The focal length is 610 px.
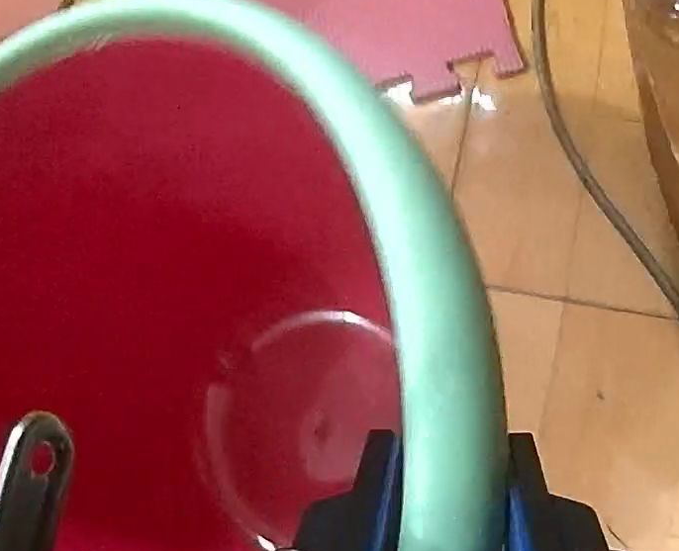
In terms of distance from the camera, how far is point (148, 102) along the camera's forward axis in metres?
0.19

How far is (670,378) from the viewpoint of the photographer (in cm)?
31.0

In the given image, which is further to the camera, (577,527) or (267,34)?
(267,34)

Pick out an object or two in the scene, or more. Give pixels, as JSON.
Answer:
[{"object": "cable", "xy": [538, 36]}]

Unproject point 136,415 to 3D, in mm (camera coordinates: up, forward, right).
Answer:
(-65, 277, -100)

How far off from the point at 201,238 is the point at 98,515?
0.14 metres

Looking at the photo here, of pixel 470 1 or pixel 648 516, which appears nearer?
pixel 648 516

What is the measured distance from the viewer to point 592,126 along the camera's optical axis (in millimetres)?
357

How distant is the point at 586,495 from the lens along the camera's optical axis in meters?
0.31

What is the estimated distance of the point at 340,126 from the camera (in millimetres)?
124

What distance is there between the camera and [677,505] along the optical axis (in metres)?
0.29

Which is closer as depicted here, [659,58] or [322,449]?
[659,58]

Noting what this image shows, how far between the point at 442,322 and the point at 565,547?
4.4 cm

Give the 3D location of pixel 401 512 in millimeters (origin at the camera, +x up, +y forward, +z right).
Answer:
(-40, 97, 9)

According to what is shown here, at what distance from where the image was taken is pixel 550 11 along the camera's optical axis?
38.4 cm

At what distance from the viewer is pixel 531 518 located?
0.279ft

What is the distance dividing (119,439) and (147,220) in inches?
4.28

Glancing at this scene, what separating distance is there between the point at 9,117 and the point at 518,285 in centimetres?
28.6
